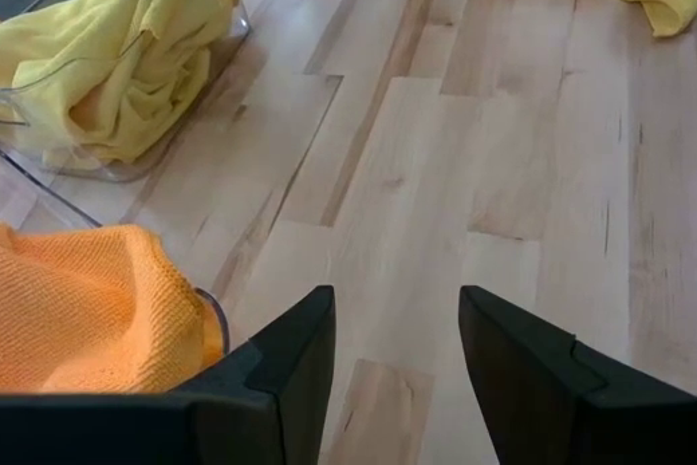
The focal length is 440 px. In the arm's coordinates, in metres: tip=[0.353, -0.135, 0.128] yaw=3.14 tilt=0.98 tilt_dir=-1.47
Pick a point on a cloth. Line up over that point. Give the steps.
Cloth: pixel (67, 311)
Where the gripper would land: (419, 421)
Offset right in the picture ≈ -0.138 m
Offset up in the picture ≈ 0.027 m
Picture right, in the arm's axes = (cos(yaw), sin(yaw)) = (cos(3.14), sin(3.14)) = (-1.000, 0.002)
Picture up, in the arm's axes = (-sin(yaw), cos(yaw)) = (-0.002, -1.000)
Move = offset right × picture right + offset up × picture up = -0.138 × (-1.000, 0.002) + 0.027 × (-0.002, -1.000) = (0.138, -0.027) m
New position = tip + move = (0.353, -0.135) + (0.138, -0.027) = (0.491, -0.162) m
Distance to move = √(0.138² + (-0.027)²) = 0.141 m
Lined up before moving (within 0.02 m)? 0.141 ≥ 0.02, so no
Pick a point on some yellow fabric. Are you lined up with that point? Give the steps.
Yellow fabric: pixel (660, 3)
Where the gripper would land: (419, 421)
Offset right in the picture ≈ 0.210 m
Offset up in the picture ≈ 0.287 m
Picture right, in the arm's axes = (cos(yaw), sin(yaw)) = (cos(3.14), sin(3.14)) = (-1.000, 0.002)
Picture up, in the arm's axes = (-sin(yaw), cos(yaw)) = (-0.002, -1.000)
Move = offset right × picture right + offset up × picture up = 0.210 × (-1.000, 0.002) + 0.287 × (-0.002, -1.000) = (-0.211, -0.287) m
New position = tip + move = (0.353, -0.135) + (-0.211, -0.287) = (0.142, -0.422) m
Distance to move = √((-0.211)² + (-0.287)²) = 0.356 m
Lined up (within 0.02 m)? 0.356 ≥ 0.02, so no
